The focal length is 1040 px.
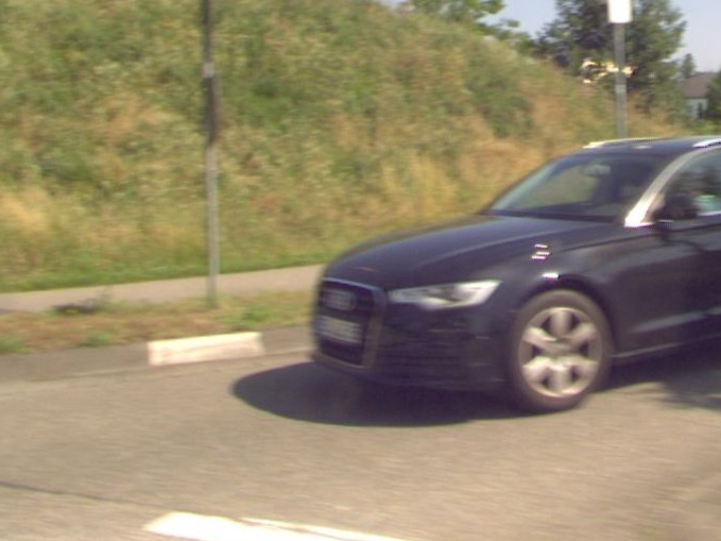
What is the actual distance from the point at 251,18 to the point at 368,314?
1397cm

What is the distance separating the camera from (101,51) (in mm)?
17286

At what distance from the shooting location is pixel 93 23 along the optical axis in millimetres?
17957

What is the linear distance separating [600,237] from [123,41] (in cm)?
1340

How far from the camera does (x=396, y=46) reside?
64.7 ft

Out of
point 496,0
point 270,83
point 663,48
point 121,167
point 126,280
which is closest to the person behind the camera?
point 126,280

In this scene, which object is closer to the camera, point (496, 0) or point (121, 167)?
point (121, 167)

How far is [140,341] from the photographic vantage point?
7985 mm

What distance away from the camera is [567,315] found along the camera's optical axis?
566cm

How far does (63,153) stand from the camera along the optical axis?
1513 centimetres

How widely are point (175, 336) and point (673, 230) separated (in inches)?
152

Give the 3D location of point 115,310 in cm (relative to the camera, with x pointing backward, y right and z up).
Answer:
(-972, -211, -31)

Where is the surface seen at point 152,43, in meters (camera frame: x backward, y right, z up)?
(-17.62, -3.37, 3.62)

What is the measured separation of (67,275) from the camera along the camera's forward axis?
12.3 m

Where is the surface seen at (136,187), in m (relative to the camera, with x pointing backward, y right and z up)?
(-14.75, -2.97, 1.10)

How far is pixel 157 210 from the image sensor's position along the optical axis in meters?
14.0

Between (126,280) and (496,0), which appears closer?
(126,280)

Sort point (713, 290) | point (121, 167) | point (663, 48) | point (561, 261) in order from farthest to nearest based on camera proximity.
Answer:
point (663, 48), point (121, 167), point (713, 290), point (561, 261)

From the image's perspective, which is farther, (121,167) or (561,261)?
(121,167)

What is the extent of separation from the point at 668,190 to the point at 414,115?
39.3ft

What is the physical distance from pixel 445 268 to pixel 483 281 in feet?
0.78

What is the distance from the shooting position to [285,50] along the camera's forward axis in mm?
18267

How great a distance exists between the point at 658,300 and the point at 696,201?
3.86ft
